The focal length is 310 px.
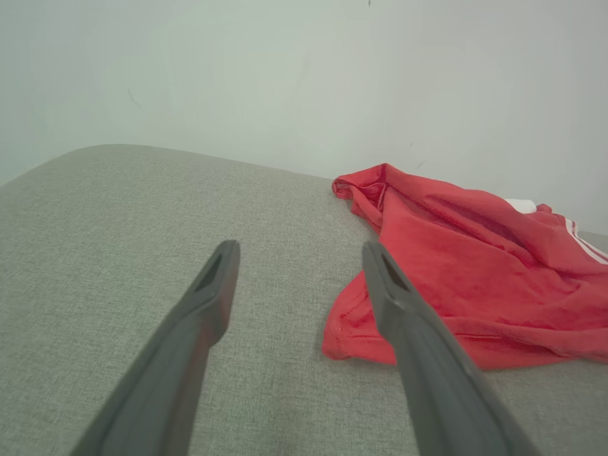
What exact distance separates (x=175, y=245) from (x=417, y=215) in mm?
242

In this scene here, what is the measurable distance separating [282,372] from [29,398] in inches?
5.49

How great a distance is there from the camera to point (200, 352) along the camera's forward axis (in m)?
0.072

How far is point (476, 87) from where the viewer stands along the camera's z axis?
1.905 ft

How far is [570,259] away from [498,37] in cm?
44.5

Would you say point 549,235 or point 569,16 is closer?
point 549,235

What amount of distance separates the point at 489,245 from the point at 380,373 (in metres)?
0.166

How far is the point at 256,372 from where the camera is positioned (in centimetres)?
18.4

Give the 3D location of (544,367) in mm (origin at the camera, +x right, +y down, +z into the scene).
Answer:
(180, 104, 226)

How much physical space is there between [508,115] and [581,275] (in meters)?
0.427

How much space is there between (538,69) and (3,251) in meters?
0.802

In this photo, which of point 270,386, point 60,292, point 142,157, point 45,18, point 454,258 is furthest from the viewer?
point 45,18

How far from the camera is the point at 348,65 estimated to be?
22.16 inches

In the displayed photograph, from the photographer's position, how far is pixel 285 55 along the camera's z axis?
0.554 metres

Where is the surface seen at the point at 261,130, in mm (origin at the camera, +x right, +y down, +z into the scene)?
(-84, -193, 616)

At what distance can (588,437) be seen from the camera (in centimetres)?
19.1

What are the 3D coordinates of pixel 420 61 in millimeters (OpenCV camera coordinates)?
(207, -294, 560)

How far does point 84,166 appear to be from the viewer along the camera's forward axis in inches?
14.48

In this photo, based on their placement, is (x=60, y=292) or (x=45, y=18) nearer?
(x=60, y=292)

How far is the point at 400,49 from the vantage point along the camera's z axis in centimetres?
55.2

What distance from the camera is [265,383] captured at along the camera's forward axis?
0.180 meters

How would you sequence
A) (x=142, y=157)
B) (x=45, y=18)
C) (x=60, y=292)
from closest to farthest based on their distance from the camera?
(x=60, y=292) < (x=142, y=157) < (x=45, y=18)

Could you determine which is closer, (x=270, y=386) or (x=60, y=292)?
(x=270, y=386)
